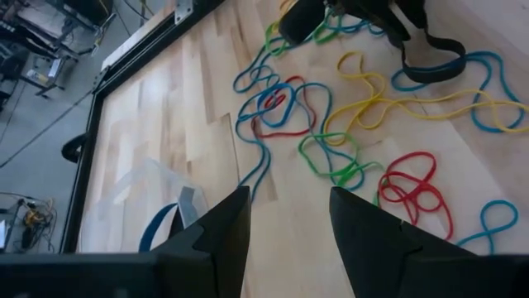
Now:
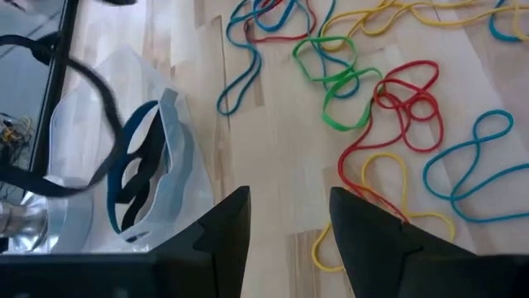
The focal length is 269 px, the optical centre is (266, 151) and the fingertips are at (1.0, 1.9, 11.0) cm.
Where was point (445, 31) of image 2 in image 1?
[434, 124]
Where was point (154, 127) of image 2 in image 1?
[175, 226]
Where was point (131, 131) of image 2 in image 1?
[153, 231]
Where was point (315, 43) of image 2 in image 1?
[319, 139]
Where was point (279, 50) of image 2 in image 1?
[285, 144]
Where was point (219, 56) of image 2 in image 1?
[231, 152]
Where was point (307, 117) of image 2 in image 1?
[320, 211]
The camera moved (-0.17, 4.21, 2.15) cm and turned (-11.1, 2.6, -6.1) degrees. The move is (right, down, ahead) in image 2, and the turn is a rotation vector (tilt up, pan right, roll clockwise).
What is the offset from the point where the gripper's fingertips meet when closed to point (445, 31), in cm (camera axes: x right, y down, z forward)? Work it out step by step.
Match in image 1: (434, 124)
Lens distortion: small
With the camera's turn undone = (434, 124) rotated by (11.1, -2.6, 6.1) degrees = (427, 89)
Disparity in y = 89 - 31 = 58 px
Pixels from centre = 89 - 151 = -62 px
Depth = (focal length * move down - pixels from centre * move ahead) / disparity = (269 * 4.21 - (-62) * 2.15) / 58 = (1132.49 - (-133.3)) / 58 = 1265.79 / 58 = 21.8 cm
Right of the camera ≈ 14.8 cm
Down from the camera ≈ -9.8 cm
Offset = (right, down, depth) - fingertips = (14.8, -9.8, 21.8) - (1.0, 1.9, 11.0) = (13.8, -11.7, 10.8) cm
Between the fingers? no
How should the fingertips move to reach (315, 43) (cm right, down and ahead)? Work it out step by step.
Match in image 1: (319, 139)
Lens distortion: small
With the camera's turn undone = (319, 139) rotated by (11.1, -2.6, 6.1) degrees = (311, 91)
Disparity in y = 91 - 43 = 48 px
Pixels from centre = 91 - 151 = -60 px
Depth = (focal length * move down - pixels from centre * move ahead) / disparity = (269 * 4.21 - (-60) * 2.15) / 48 = (1132.49 - (-129)) / 48 = 1261.49 / 48 = 26.3 cm
Right of the camera = (x - centre x) * depth / focal length = (315 - 266) * 26.3 / 269 = 4.8 cm
Down from the camera = (y - centre y) * depth / focal length = (43 - 151) * 26.3 / 269 = -10.6 cm
Offset = (right, down, depth) - fingertips = (4.8, -10.6, 26.3) - (1.0, 1.9, 11.0) = (3.8, -12.5, 15.3) cm
Between the fingers? no
